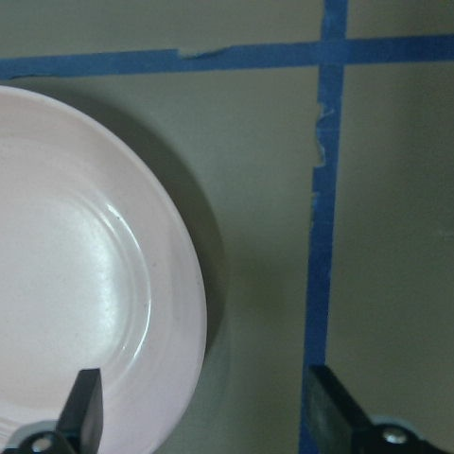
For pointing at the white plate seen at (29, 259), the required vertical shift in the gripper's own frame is up.
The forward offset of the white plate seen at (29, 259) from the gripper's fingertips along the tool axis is 0.07 meters.
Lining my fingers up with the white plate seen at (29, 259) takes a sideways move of 0.08 meters left.
